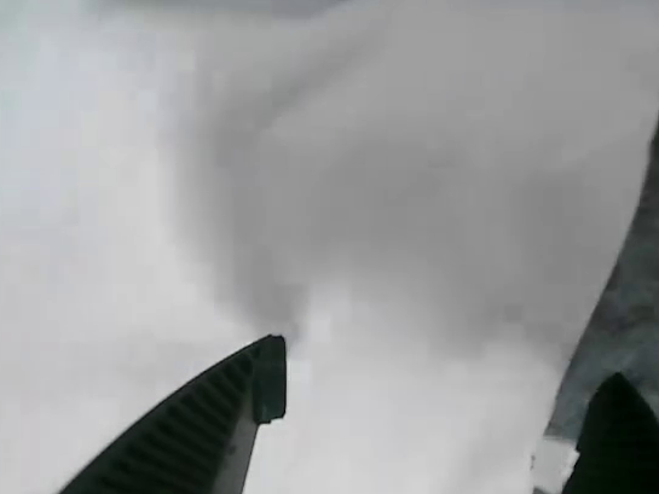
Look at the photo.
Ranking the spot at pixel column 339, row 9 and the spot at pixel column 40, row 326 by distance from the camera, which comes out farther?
spot at pixel column 40, row 326
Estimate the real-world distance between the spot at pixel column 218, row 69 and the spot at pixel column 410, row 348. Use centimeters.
8.7
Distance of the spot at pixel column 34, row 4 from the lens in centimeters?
13.4
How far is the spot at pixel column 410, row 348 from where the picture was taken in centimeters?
14.7
